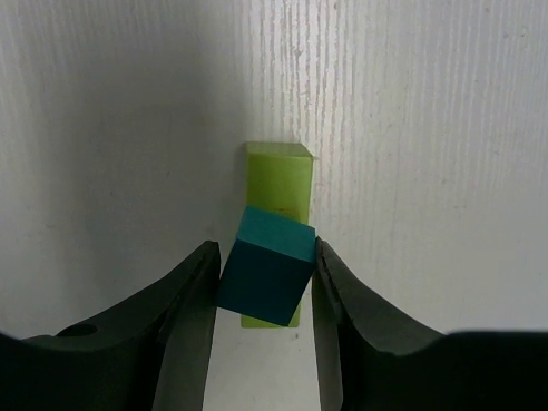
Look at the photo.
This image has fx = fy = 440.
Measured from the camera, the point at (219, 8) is 16.5 cm away.
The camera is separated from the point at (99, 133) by 17.6 cm.
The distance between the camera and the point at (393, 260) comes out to 20.8 cm.
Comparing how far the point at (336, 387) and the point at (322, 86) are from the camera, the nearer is the point at (336, 387).
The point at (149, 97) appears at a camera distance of 17.3 cm.
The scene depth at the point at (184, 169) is 18.4 cm.
